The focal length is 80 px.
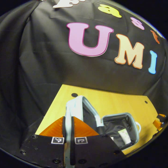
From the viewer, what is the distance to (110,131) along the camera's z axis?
0.310 m

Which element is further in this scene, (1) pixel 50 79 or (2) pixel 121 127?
(1) pixel 50 79

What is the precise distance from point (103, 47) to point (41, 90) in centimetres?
65.8

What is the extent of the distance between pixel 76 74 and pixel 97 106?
0.323 metres

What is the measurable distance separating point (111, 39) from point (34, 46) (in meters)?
0.575

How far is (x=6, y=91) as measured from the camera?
11.63 inches

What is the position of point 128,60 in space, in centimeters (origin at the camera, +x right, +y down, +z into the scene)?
(38.2, -22.0, 51.1)

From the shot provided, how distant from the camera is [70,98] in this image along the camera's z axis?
524mm

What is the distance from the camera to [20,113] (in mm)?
432

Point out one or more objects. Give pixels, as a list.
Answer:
- white skin care tube (124, 137)

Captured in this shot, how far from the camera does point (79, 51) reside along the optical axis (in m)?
0.474

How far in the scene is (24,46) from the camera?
363 mm

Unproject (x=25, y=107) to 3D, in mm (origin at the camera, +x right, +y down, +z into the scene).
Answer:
(-533, 254, 498)

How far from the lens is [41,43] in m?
0.409

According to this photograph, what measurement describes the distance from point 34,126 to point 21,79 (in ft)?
1.913

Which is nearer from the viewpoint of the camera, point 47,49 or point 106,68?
point 47,49

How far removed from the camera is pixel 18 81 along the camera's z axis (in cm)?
41.1
